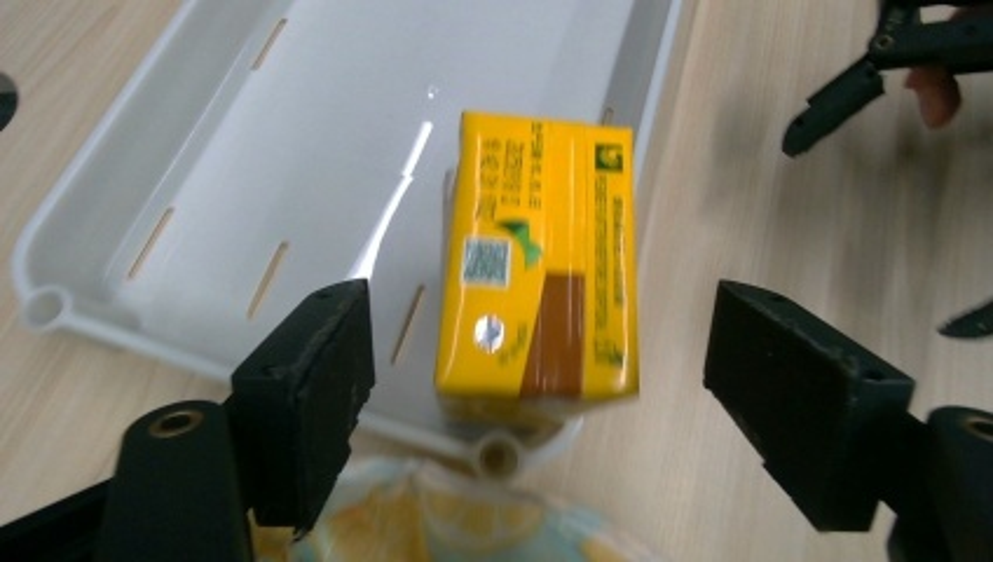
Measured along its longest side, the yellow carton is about 64 mm.
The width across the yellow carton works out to 39 mm.
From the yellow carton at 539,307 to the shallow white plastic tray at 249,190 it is 181 mm.
